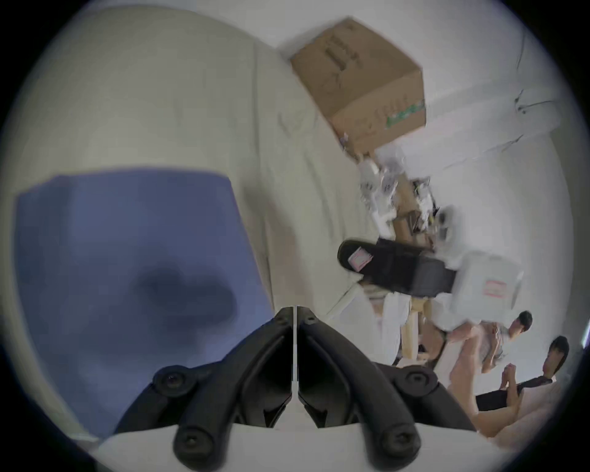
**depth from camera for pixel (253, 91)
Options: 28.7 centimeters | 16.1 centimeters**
28.7 centimeters

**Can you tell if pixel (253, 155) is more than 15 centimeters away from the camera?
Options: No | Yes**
Yes

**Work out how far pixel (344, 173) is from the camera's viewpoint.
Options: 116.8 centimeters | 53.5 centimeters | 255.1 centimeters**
53.5 centimeters

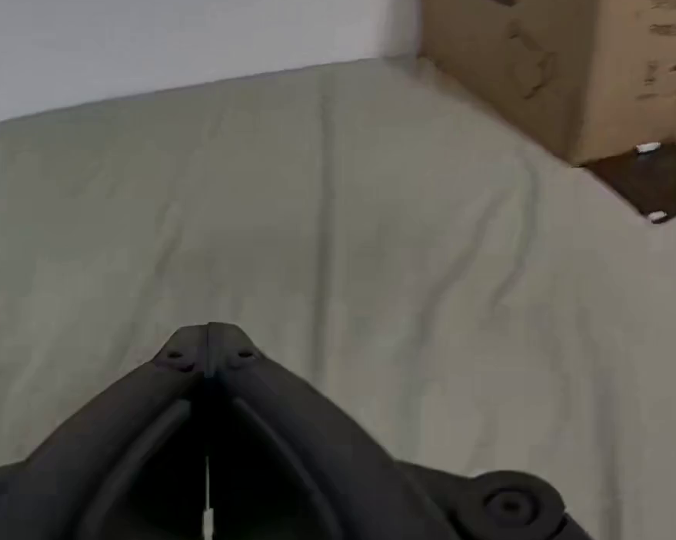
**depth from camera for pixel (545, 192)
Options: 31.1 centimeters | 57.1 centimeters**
57.1 centimeters

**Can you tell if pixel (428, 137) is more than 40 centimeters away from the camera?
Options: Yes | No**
Yes

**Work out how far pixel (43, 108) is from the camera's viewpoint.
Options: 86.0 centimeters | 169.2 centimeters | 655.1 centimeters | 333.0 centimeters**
86.0 centimeters

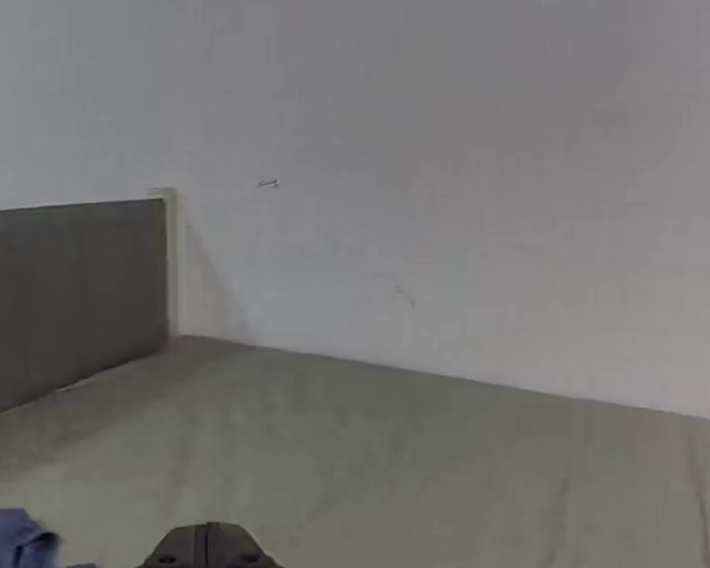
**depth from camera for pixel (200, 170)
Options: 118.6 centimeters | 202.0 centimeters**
118.6 centimeters

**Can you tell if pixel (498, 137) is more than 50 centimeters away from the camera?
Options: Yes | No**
Yes

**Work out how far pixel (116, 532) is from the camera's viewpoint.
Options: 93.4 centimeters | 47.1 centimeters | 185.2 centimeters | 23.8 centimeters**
47.1 centimeters

